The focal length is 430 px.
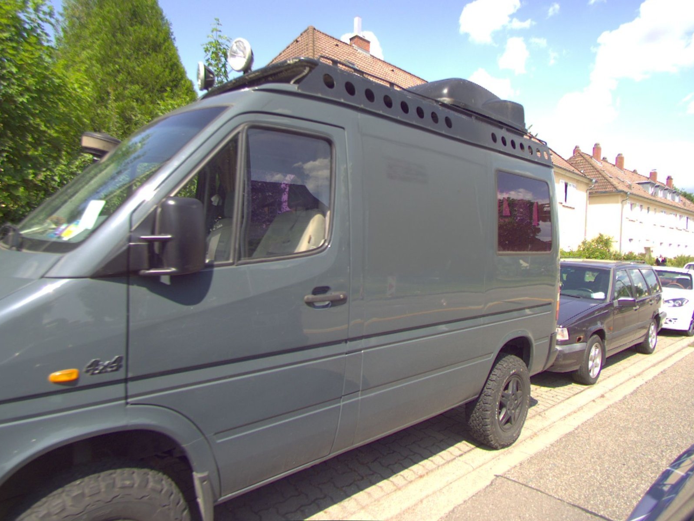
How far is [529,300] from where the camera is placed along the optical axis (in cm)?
358

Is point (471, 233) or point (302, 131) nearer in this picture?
point (302, 131)

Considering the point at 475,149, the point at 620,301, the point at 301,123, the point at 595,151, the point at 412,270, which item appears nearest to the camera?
the point at 301,123

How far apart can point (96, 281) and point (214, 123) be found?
0.81 meters

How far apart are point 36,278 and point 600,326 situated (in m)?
5.60

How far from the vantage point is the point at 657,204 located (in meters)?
39.4

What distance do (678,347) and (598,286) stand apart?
2.19m

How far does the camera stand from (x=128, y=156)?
2989 mm

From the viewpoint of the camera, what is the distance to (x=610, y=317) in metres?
5.51

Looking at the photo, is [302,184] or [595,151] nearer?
[302,184]

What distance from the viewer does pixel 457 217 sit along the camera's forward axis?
3629 mm

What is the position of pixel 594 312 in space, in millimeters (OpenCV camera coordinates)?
(2956, 595, 5243)

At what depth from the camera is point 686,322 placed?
858 centimetres

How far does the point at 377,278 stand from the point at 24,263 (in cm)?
157

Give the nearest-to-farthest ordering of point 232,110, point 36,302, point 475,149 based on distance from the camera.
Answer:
point 36,302
point 232,110
point 475,149

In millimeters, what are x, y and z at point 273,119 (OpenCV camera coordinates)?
(-349, -639, 2015)

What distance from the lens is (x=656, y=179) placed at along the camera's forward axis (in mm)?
49232

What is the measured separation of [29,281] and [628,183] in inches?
1750

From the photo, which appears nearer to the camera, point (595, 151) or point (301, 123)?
point (301, 123)

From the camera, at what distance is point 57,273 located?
1.47m

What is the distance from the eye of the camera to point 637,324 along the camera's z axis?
6.21m

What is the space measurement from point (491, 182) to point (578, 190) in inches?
1126

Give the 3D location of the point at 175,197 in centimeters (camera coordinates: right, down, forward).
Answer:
(-69, -24, 171)
